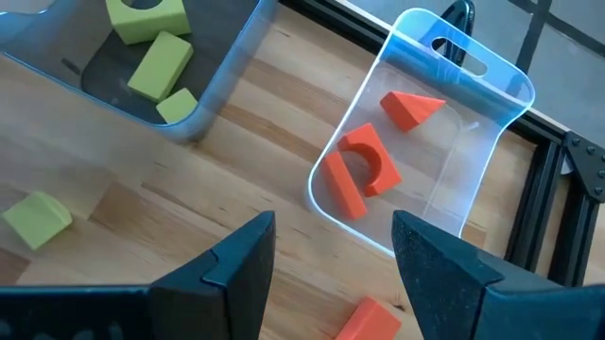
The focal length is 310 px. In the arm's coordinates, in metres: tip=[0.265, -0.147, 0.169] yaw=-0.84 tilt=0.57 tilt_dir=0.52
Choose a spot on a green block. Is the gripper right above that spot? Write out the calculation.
Green block: at (39, 216)
Where the gripper would land: (294, 229)
Error right in the image ≈ -0.204 m
Error up in the image ≈ 0.008 m
Image right, in the arm's axes = (cos(yaw), sin(yaw)) = (cos(-0.84), sin(-0.84)) = (0.667, -0.745)
Image up, in the arm's axes = (-sin(yaw), cos(yaw)) = (0.745, 0.667)
Move = error right × image right + error up × image up = -0.204 × (0.667, -0.745) + 0.008 × (0.745, 0.667) = (-0.130, 0.157) m
Goal = tip + move = (0.265, -0.147) + (-0.130, 0.157) = (0.135, 0.010) m
Distance to move = √((-0.130)² + 0.157²) = 0.204 m
Lined up (within 0.02 m)? 0.204 ≥ 0.02, so no
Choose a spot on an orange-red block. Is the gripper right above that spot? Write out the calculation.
Orange-red block: at (410, 108)
Where the gripper would land: (294, 229)
Error right in the image ≈ 0.106 m
Error up in the image ≈ 0.113 m
Image right, in the arm's axes = (cos(yaw), sin(yaw)) = (cos(-0.84), sin(-0.84)) = (0.667, -0.745)
Image up, in the arm's axes = (-sin(yaw), cos(yaw)) = (0.745, 0.667)
Move = error right × image right + error up × image up = 0.106 × (0.667, -0.745) + 0.113 × (0.745, 0.667) = (0.155, -0.004) m
Goal = tip + move = (0.265, -0.147) + (0.155, -0.004) = (0.420, -0.151) m
Distance to move = √(0.155² + (-0.004)²) = 0.155 m
Lined up (within 0.02 m)? 0.155 ≥ 0.02, so no
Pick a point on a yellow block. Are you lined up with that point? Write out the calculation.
Yellow block: at (168, 55)
Where the gripper would land: (294, 229)
Error right in the image ≈ -0.117 m
Error up in the image ≈ 0.150 m
Image right, in the arm's axes = (cos(yaw), sin(yaw)) = (cos(-0.84), sin(-0.84)) = (0.667, -0.745)
Image up, in the arm's axes = (-sin(yaw), cos(yaw)) = (0.745, 0.667)
Move = error right × image right + error up × image up = -0.117 × (0.667, -0.745) + 0.150 × (0.745, 0.667) = (0.034, 0.187) m
Goal = tip + move = (0.265, -0.147) + (0.034, 0.187) = (0.299, 0.040) m
Distance to move = √(0.034² + 0.187²) = 0.190 m
Lined up (within 0.02 m)? 0.190 ≥ 0.02, so no
